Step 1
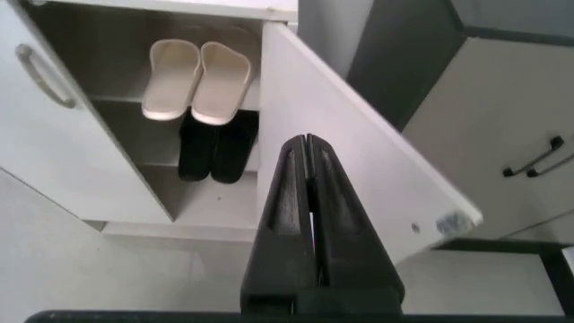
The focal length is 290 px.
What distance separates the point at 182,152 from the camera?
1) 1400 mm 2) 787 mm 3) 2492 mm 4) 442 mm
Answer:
2
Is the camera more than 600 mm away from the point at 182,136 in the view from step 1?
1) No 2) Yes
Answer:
2
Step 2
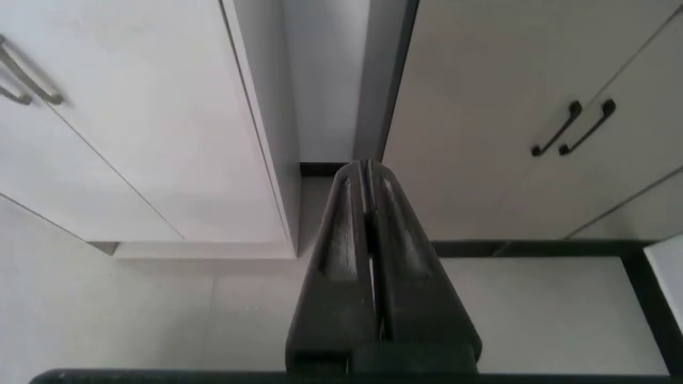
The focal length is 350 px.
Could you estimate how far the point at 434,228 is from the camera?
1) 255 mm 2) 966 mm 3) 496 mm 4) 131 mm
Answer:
2
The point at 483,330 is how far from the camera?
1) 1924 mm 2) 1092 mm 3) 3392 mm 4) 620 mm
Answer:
2
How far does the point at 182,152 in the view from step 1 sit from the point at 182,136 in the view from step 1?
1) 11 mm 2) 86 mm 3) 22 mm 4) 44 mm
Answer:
4
